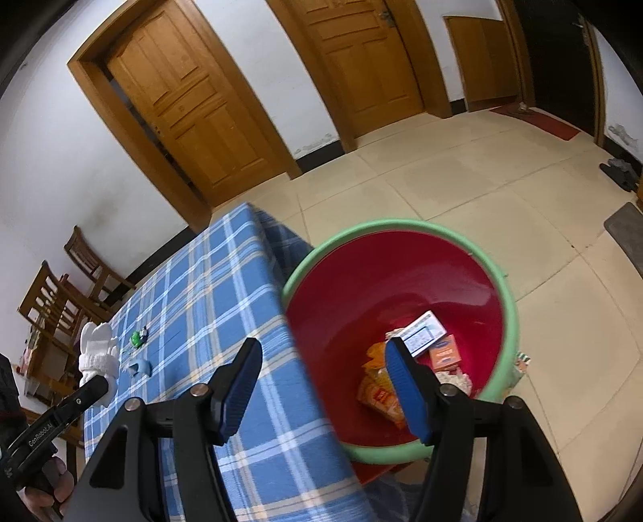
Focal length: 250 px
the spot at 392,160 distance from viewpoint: 1.36 m
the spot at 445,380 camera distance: 0.32 m
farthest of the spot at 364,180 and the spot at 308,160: the spot at 308,160
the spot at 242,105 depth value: 1.37 m
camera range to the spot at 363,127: 1.70 m
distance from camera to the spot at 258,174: 1.85 m
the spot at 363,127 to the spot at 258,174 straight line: 0.94 m
